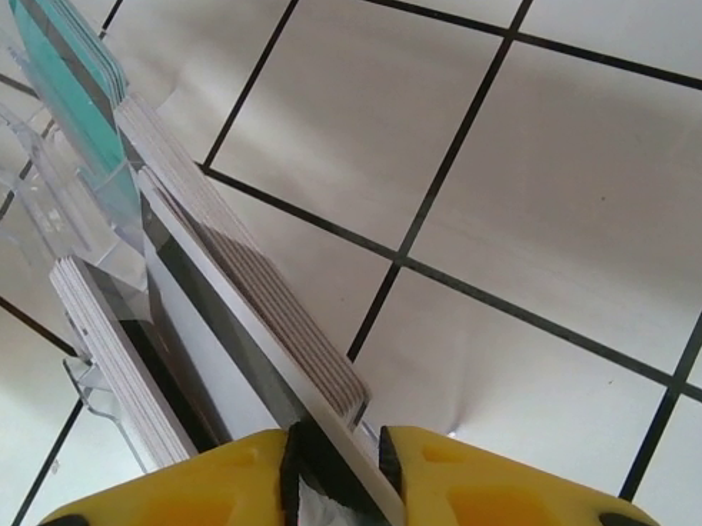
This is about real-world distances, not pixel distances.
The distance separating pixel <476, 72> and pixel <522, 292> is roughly 9.0 cm.
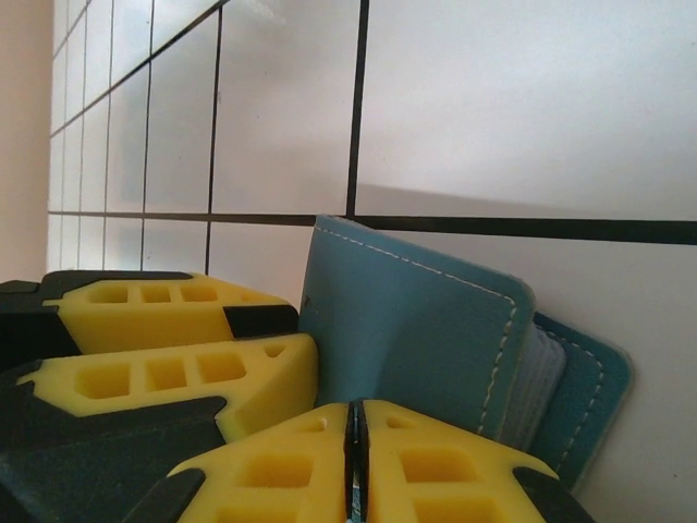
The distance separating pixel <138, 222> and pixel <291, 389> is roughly 23.2 cm.
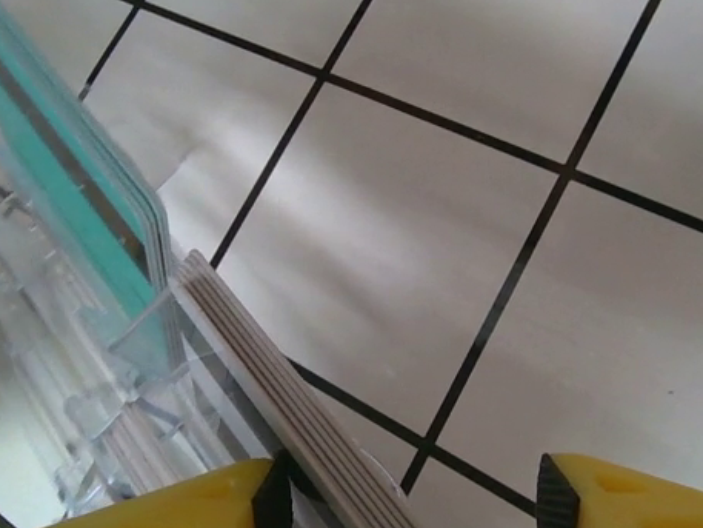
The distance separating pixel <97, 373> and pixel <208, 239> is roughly 6.4 cm.
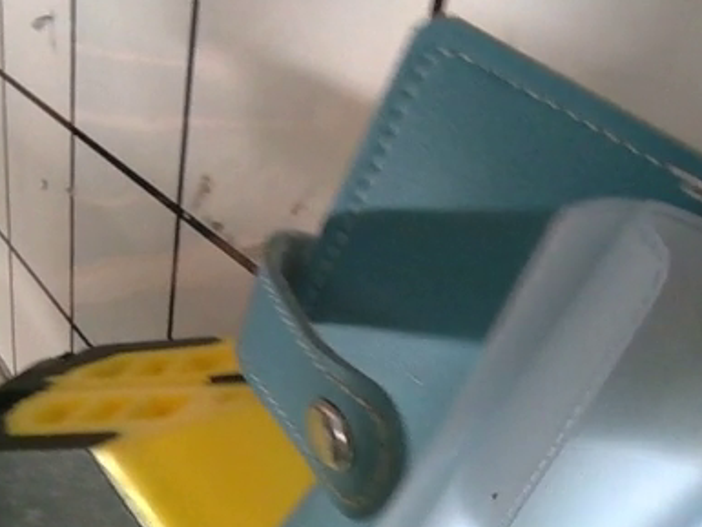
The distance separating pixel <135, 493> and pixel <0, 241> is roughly 37.5 cm.
